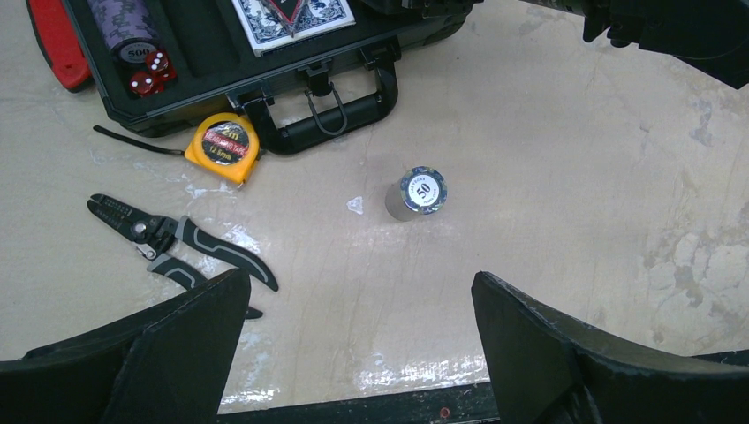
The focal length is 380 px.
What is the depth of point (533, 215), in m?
0.40
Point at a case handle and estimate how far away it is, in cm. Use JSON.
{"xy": [303, 134], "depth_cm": 34.5}
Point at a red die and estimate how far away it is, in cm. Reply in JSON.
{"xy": [147, 86], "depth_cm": 30.5}
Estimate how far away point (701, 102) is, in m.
0.45
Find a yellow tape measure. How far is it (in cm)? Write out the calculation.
Location: (224, 146)
Edges: (197, 129), (256, 158)
Size in pixels = sqrt((256 - 197)^2 + (158 - 129)^2) = 66 px
Actual size ≈ 5.7 cm
Distance = focal length * actual size / size in pixels = 380 * 5.7 / 66 = 32.8 cm
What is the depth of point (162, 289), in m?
0.33
